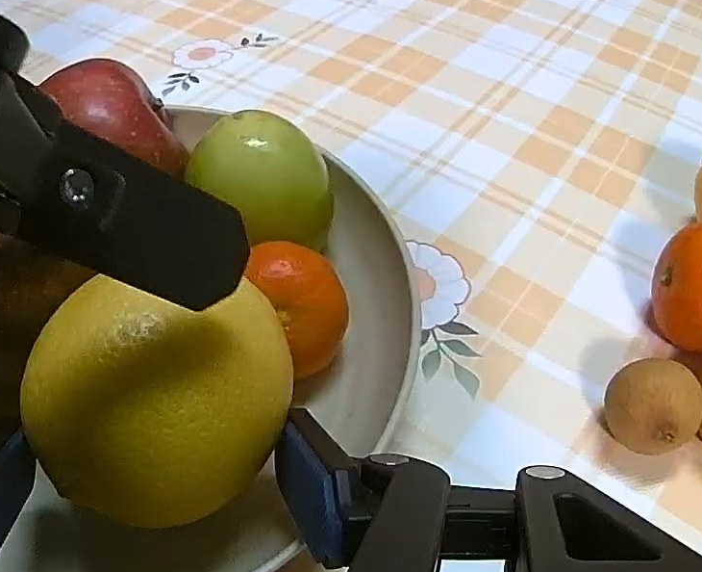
In this photo, does the spot at pixel (166, 9) lie less than 61 cm from the point the shot was taken from? (yes/no)
=> Yes.
Taking 30 cm as the threshold, is the spot at pixel (471, 223) beyond it from the camera? (yes/no)
=> No.
What is the depth value of the spot at pixel (370, 440) (cm)? Just the number.
=> 16.6
How far is the spot at pixel (415, 397) from me, looking through this camera (cm)? Just the number.
=> 20.3
From the camera's point of view, how much farther is the spot at pixel (21, 568) than the spot at pixel (79, 206) (cm)? Just the number.
=> 6.6
What distance separates the spot at pixel (570, 125) from the camera (cm)? Just the number.
=> 29.3
